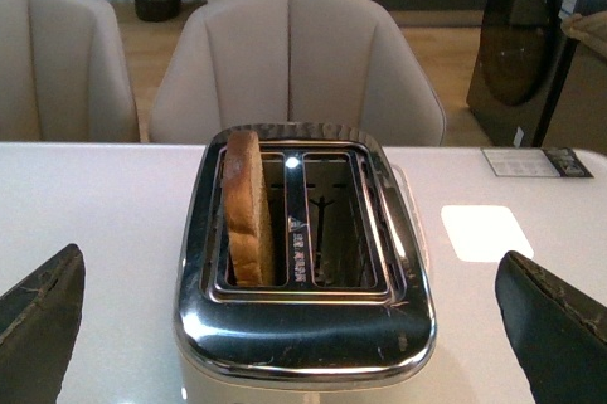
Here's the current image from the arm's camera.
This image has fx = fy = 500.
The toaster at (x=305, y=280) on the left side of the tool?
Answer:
No
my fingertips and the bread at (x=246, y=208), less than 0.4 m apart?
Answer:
Yes
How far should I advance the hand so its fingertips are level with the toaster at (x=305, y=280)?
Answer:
About 14.8 cm, forward only.
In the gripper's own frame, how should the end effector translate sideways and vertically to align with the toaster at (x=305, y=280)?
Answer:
Move 2.6 cm to the right and 14.8 cm down.
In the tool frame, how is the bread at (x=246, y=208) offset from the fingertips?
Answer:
Measured from the fingertips in the gripper's own frame, the bread at (x=246, y=208) lies 1.0 cm to the left, 11.9 cm down and 18.1 cm forward.
